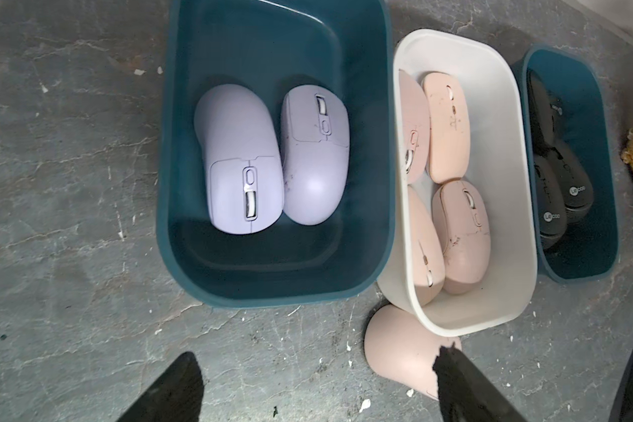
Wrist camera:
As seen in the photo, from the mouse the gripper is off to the right.
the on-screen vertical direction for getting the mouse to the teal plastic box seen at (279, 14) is up
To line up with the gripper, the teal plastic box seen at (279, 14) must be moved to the right in this image.
